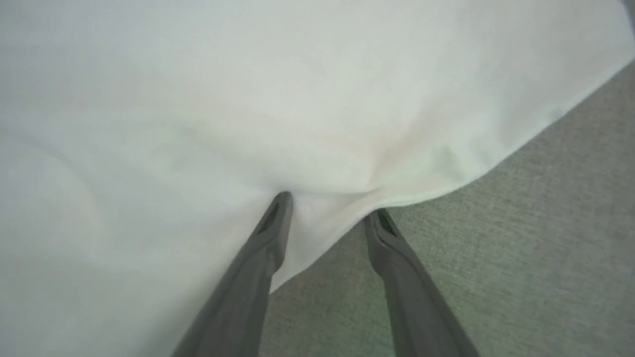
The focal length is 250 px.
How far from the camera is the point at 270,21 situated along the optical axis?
11.5 cm

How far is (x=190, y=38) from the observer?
12.0cm

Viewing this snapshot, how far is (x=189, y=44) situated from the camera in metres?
0.120

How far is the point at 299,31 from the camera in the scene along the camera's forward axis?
11.6 cm

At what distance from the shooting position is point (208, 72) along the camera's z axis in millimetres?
117

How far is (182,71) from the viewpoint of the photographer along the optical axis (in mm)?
120

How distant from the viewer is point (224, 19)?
0.117m
